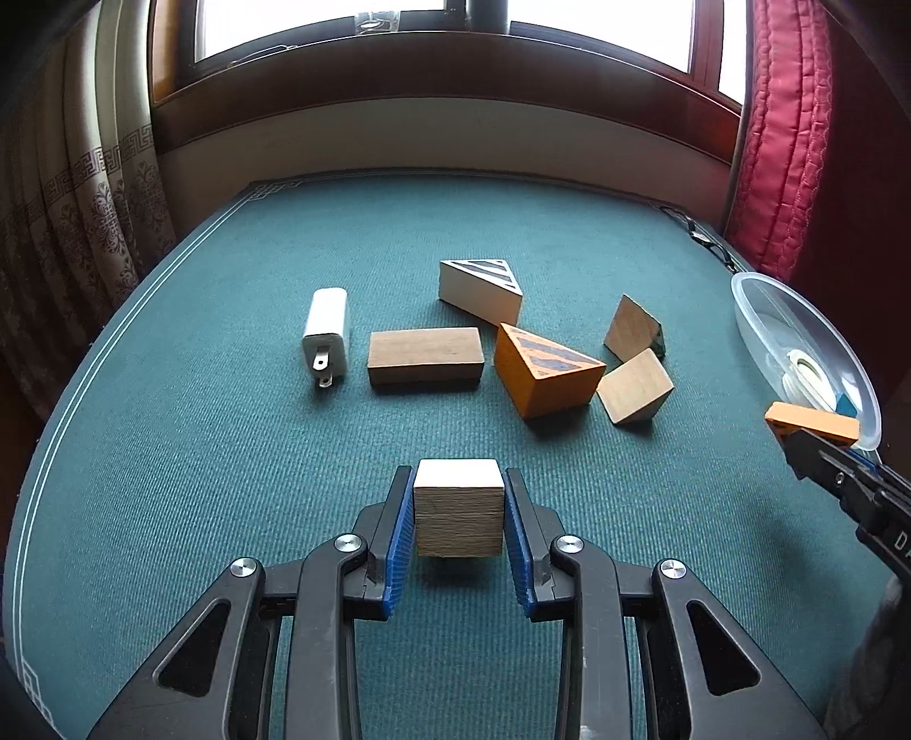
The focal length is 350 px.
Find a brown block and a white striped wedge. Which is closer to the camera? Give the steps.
Brown block: pixel (424, 353), depth ≈ 18.1 cm
White striped wedge: pixel (481, 288), depth ≈ 20.9 cm
Compare the depths: 18.1 < 20.9
Answer: brown block
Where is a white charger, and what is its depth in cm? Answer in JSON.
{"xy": [325, 330], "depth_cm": 16.5}
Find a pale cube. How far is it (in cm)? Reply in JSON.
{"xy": [458, 508], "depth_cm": 11.1}
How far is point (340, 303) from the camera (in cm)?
18.4
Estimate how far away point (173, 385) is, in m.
0.174
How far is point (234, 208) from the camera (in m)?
0.376
